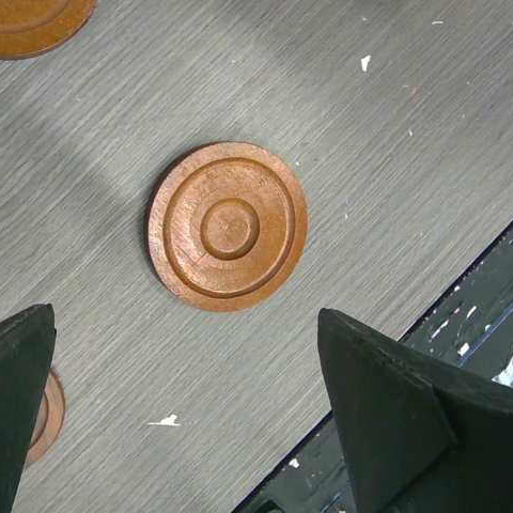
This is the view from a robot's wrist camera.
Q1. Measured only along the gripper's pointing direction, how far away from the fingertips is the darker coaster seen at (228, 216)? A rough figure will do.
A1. 13 cm

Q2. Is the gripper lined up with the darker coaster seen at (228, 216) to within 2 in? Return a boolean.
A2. false

